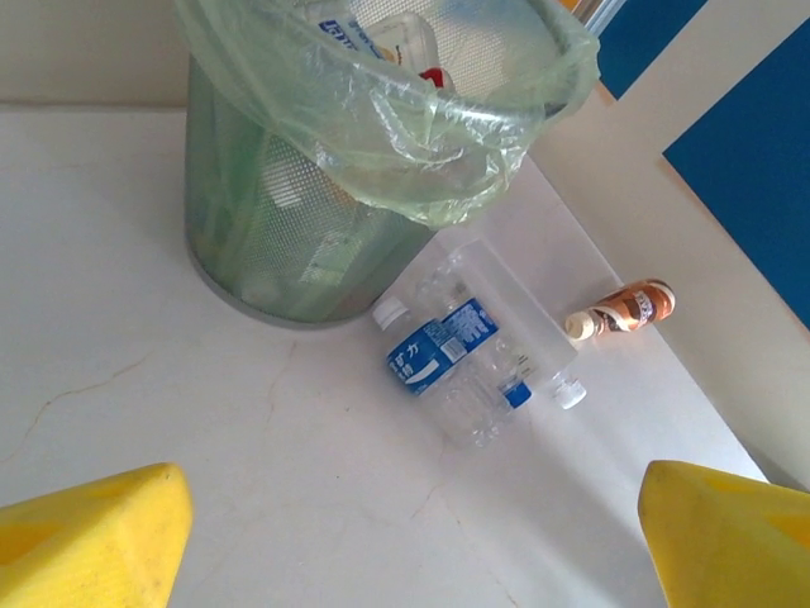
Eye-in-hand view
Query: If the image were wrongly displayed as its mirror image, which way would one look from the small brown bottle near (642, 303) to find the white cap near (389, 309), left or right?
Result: right
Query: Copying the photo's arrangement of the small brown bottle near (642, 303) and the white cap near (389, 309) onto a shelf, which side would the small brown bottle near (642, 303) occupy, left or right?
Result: right
